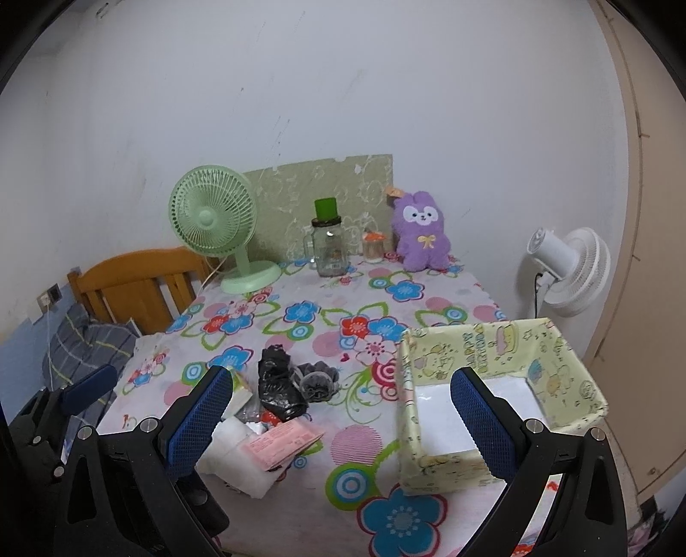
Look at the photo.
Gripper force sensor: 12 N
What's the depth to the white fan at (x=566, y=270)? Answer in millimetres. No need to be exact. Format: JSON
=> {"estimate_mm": 550}
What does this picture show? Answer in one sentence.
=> A gripper reaches toward a table with a flowered cloth that holds a green fan, a jar, a purple plush toy, a patterned box and some small items, with a white fan off to the right.
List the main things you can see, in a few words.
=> Two fans, purple plush toy, glass jar, yellow box, black bag, flowered tablecloth
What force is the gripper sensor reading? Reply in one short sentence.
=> The gripper force sensor reads 12 N.
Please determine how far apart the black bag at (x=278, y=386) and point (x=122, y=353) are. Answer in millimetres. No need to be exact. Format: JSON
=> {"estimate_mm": 843}
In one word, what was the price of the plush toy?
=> Unknown
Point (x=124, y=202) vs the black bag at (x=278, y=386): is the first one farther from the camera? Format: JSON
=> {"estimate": true}
